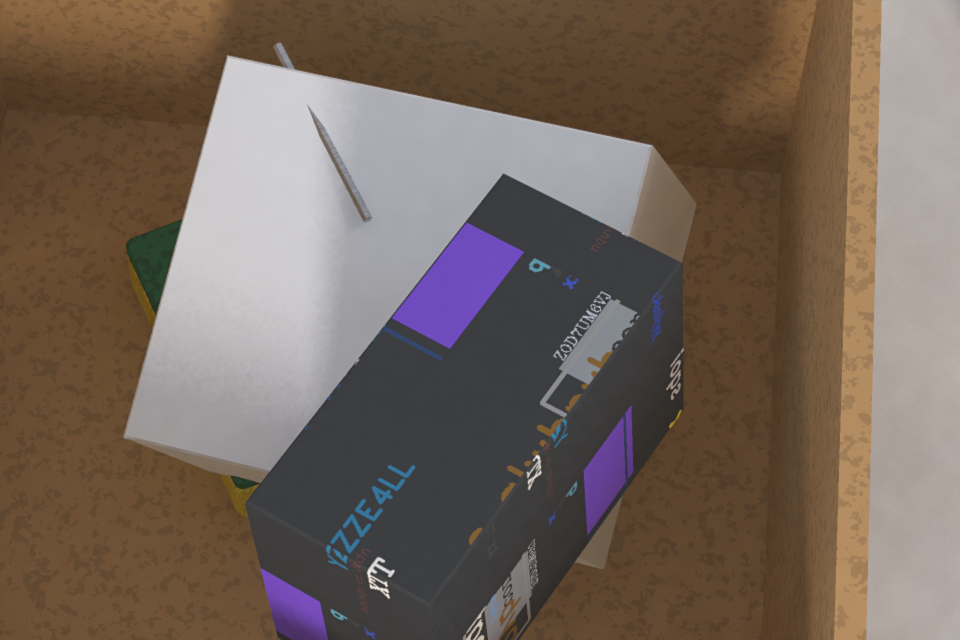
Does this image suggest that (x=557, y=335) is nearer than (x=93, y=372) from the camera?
Yes

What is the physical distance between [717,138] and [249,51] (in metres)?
0.170

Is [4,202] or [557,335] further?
[4,202]

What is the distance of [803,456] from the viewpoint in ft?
3.076

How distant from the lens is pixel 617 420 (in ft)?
2.844

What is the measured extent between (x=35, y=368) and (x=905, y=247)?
1.028ft

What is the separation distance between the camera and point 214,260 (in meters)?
0.964

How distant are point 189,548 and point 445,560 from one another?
25.9cm

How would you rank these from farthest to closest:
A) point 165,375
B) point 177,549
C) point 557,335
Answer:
1. point 177,549
2. point 165,375
3. point 557,335

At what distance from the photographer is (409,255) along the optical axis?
3.117 ft

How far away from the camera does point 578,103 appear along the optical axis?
109.6 cm

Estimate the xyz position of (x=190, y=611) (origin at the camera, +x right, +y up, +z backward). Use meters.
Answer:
(-0.097, -0.098, -1.038)

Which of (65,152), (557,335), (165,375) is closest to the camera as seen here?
(557,335)

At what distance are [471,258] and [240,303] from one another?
0.126 m

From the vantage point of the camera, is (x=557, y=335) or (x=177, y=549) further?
(x=177, y=549)

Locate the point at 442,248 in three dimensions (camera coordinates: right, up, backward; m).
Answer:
(-0.011, 0.022, -0.948)

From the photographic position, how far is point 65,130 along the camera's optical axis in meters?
1.127

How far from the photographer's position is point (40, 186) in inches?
43.93

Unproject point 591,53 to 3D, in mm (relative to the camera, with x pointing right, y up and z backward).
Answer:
(38, 92, -1067)

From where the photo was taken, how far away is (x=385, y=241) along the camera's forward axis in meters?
0.953

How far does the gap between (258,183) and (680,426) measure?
19.4 cm

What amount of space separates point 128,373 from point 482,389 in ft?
0.904

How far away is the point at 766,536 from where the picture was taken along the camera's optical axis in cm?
105.4
